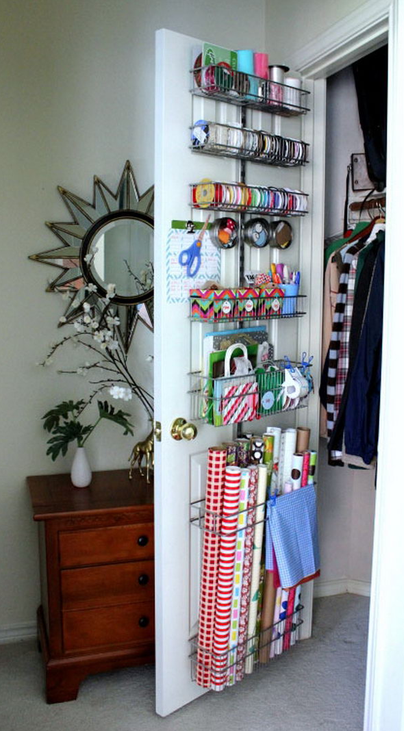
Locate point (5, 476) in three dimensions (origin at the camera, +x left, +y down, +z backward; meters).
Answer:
(0.76, 0.43, -2.67)

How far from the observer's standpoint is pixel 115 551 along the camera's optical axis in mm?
2396

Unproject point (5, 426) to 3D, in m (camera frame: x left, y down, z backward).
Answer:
(0.76, 0.23, -2.65)

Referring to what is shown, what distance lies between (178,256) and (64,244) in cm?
70

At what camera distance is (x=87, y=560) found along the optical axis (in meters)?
2.36

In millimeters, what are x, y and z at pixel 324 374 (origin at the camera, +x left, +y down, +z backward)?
(-476, 33, -2656)

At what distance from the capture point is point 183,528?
227 centimetres

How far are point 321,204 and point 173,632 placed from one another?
1.63 metres

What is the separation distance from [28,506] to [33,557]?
21 cm

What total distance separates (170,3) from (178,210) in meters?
1.11

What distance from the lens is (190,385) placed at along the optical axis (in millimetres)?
2213

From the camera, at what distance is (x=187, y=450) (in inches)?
88.6

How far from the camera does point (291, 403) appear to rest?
2.41m

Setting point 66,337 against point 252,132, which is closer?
point 252,132

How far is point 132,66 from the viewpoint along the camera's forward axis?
268 cm

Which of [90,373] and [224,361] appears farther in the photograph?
[90,373]

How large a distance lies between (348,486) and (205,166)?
1643 millimetres

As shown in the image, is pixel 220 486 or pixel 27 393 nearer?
pixel 220 486

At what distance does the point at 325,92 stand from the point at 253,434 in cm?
133

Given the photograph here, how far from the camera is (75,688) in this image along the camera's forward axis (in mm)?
2363

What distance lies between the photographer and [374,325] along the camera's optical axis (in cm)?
219
